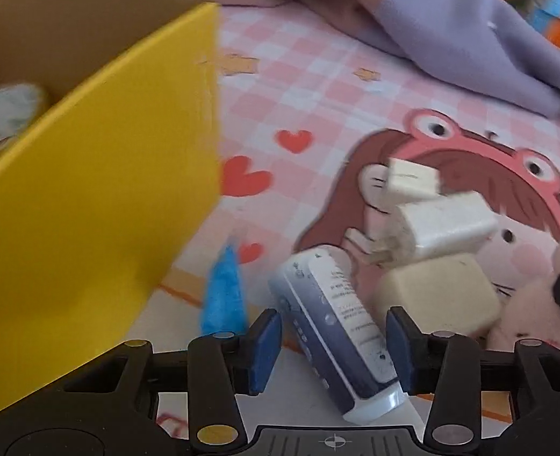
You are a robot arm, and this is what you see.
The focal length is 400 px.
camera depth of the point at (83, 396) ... 7.0 centimeters
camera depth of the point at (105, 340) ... 16.2 centimeters
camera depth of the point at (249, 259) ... 21.0 centimeters
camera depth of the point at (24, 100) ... 22.4 centimeters
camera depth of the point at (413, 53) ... 31.1 centimeters
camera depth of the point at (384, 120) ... 28.7 centimeters
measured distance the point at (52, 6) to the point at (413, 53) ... 28.2 centimeters
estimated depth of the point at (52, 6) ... 16.8 centimeters
